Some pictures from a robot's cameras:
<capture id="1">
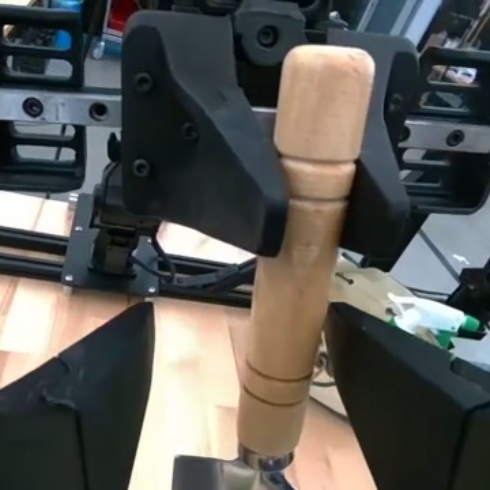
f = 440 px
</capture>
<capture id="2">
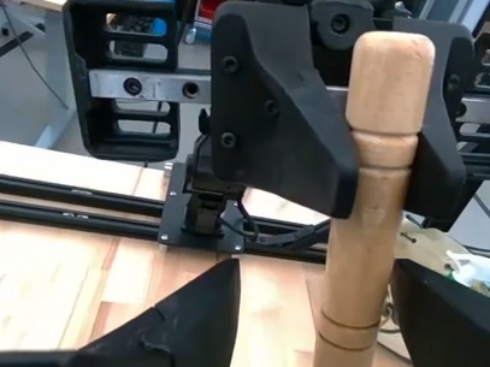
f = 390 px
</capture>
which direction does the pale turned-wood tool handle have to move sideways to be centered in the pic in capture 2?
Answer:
left
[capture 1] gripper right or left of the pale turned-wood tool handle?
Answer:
left
